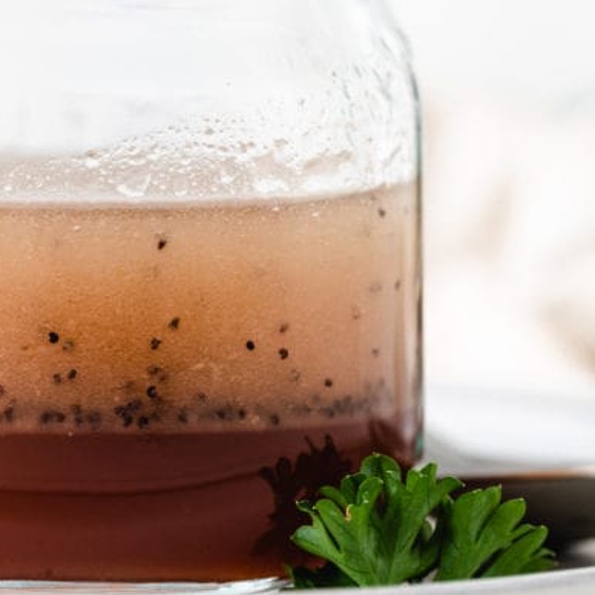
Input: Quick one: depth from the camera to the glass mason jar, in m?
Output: About 0.389 metres from the camera.
